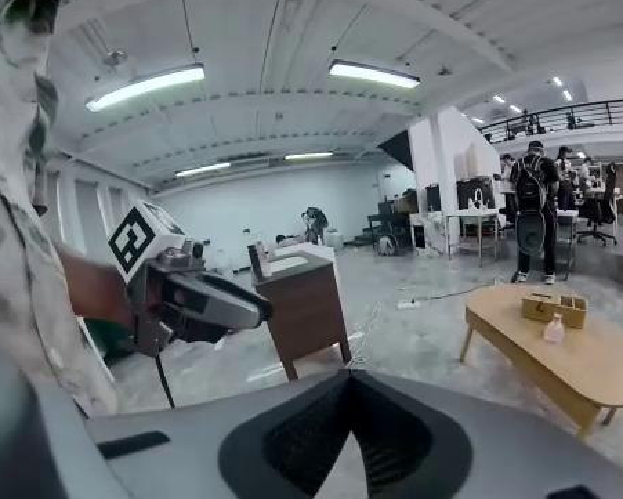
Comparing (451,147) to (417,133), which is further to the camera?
(417,133)

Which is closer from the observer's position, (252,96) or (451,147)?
(252,96)

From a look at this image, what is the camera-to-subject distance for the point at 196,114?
258.5cm

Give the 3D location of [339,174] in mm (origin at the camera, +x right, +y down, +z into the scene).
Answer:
(790, -2284, 6233)

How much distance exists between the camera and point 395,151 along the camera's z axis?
215.55 inches

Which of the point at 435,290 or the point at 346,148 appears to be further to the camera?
the point at 346,148

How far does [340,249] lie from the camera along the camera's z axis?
5.948 m

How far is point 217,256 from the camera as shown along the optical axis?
5.627m

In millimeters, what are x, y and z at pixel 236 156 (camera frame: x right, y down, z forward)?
(-1926, -2341, 5174)

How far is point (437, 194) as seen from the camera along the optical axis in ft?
11.956

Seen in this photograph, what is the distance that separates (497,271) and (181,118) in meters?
4.826

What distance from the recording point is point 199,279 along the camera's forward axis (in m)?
0.241

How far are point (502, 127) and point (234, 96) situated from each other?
9.632 metres

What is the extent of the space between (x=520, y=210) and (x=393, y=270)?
2037mm

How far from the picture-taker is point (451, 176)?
321.8cm

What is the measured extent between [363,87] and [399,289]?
122.85 inches

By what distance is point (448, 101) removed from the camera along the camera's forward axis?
272.1 centimetres

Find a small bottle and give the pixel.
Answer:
[554,329]

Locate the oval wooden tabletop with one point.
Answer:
[604, 365]
